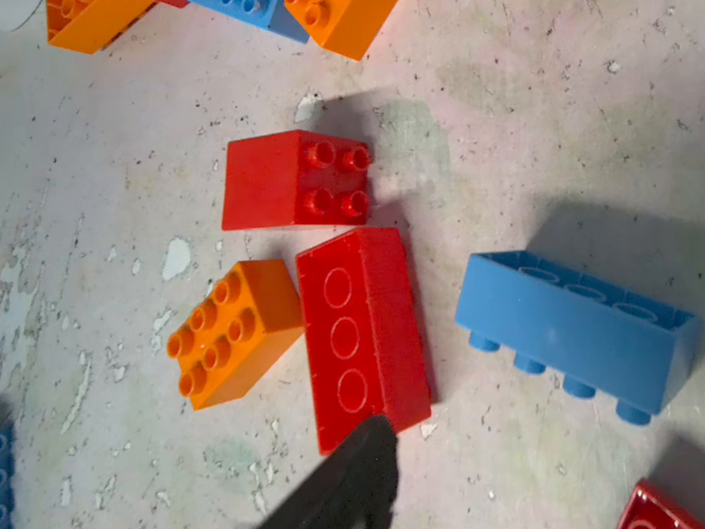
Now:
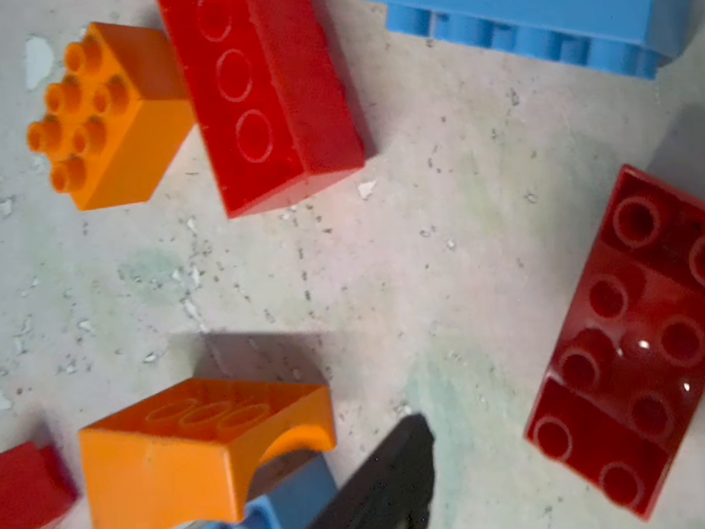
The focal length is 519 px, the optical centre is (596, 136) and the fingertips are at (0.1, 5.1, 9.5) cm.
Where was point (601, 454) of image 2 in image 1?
out of view
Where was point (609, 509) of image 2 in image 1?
out of view
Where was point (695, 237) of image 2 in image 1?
out of view
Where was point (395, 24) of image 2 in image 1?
[474, 342]
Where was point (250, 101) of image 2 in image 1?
[354, 361]
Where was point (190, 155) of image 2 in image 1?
[286, 366]
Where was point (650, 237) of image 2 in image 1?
out of view
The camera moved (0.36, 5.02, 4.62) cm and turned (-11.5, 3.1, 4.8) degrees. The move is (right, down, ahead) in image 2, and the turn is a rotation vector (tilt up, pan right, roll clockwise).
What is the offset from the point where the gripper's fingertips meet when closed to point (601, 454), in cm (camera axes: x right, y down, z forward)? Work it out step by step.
In image 1: out of view, so can't triangulate
Depth by eye ≈ 11.1 cm
Right of the camera ≈ 0.1 cm
Down from the camera ≈ 6.3 cm
From the fingertips = (right, down, depth) - fingertips = (0.1, 6.3, 11.1) - (0.1, 5.1, 9.5) = (0.0, 1.2, 1.6) cm
Would the fingertips close on that exact spot? no
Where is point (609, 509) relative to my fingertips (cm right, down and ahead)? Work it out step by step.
In image 1: out of view, so can't triangulate
Depth by eye ≈ 13.2 cm
Right of the camera ≈ 0.3 cm
Down from the camera ≈ 8.8 cm
From the fingertips = (right, down, depth) - fingertips = (0.3, 8.8, 13.2) - (0.1, 5.1, 9.5) = (0.2, 3.7, 3.7) cm
Would the fingertips close on that exact spot? no
